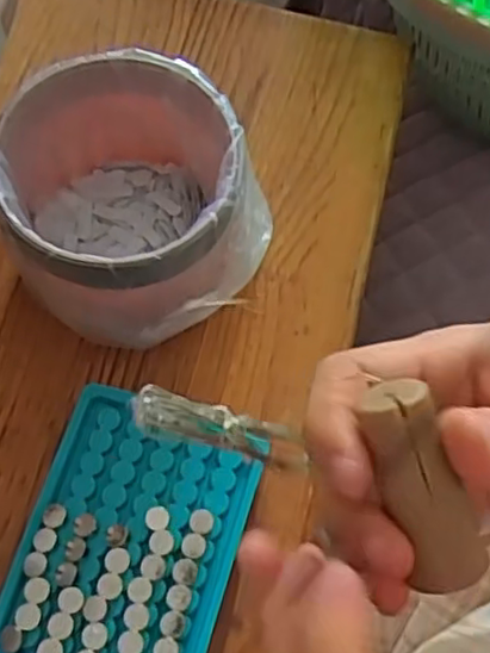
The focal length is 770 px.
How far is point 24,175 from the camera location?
408 mm

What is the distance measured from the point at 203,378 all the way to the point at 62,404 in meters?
0.073

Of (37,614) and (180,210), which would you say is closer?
(37,614)

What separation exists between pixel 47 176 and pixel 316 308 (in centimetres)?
16.2

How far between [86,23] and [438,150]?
268 millimetres

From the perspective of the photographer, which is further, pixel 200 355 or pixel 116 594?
pixel 200 355

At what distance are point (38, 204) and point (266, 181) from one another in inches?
5.15

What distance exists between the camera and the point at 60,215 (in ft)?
1.380

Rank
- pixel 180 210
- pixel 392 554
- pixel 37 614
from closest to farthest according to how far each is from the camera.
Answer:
pixel 392 554 → pixel 37 614 → pixel 180 210

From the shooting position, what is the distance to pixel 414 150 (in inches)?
23.20

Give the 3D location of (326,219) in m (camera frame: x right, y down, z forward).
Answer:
(0.046, -0.061, 0.444)

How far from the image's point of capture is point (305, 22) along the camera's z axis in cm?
49.6

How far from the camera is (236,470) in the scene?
0.370 meters

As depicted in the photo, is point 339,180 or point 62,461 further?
point 339,180

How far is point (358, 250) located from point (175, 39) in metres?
0.179

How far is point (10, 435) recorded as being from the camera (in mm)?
383

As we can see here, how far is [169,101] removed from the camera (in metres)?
0.391

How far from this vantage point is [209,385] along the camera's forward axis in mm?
402

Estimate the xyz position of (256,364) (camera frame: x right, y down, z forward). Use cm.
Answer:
(0.6, 2.0, 40.7)

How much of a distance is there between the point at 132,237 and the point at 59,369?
8.3 centimetres

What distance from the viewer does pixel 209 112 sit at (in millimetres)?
374

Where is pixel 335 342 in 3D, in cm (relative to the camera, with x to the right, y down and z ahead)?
(4.9, 0.9, 41.7)

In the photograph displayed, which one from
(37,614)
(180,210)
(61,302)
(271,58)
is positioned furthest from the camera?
(271,58)
